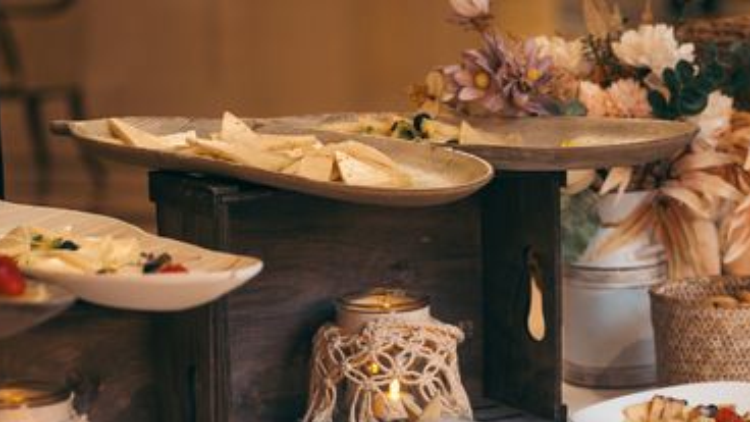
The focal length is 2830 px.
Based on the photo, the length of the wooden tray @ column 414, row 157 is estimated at 0.3 meters.
